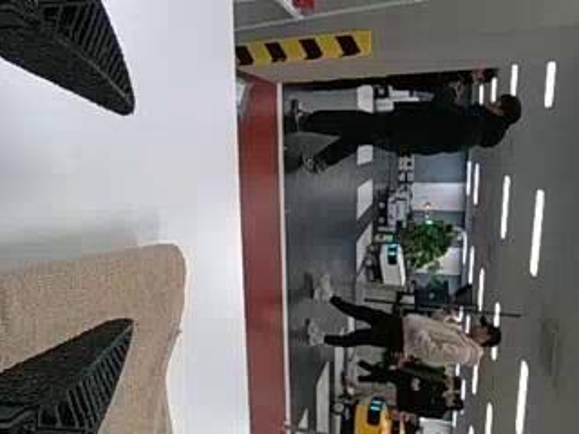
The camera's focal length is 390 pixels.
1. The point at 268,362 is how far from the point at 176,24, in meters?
3.10
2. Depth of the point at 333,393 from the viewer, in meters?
5.23
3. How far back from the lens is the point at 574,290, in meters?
4.29
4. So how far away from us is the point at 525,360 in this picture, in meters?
5.98
